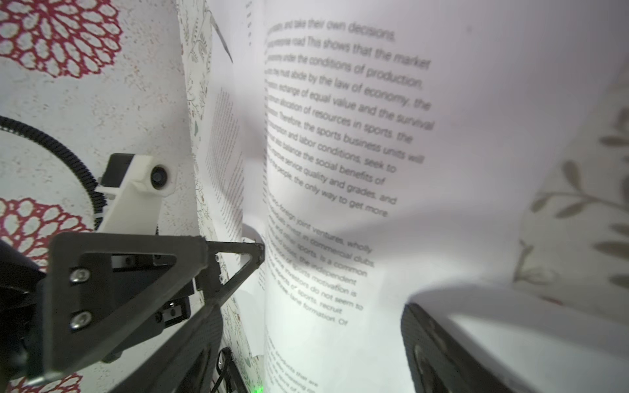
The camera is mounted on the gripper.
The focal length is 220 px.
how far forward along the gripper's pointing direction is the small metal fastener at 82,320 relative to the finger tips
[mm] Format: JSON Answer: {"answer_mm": 11}
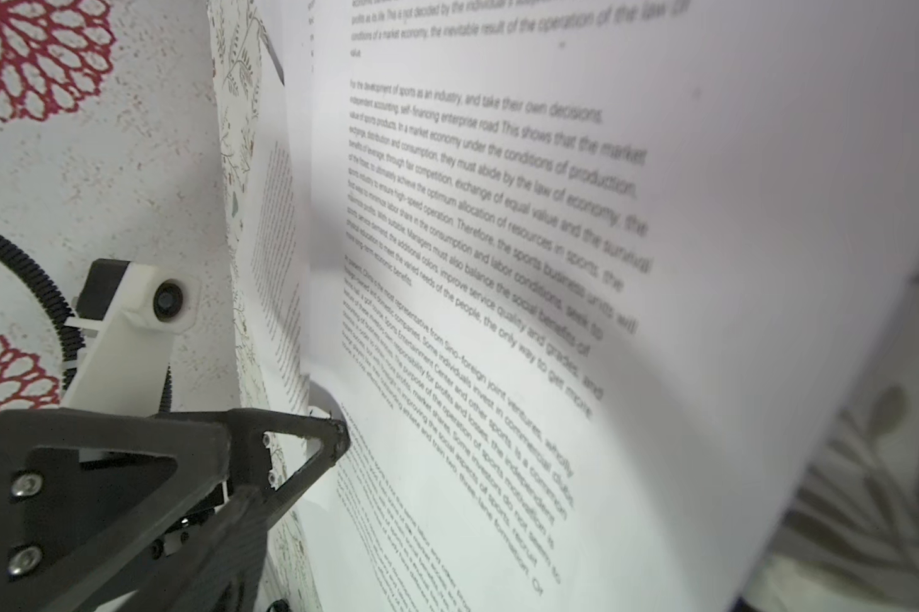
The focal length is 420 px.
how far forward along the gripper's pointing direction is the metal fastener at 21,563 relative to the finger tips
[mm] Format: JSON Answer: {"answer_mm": 19}
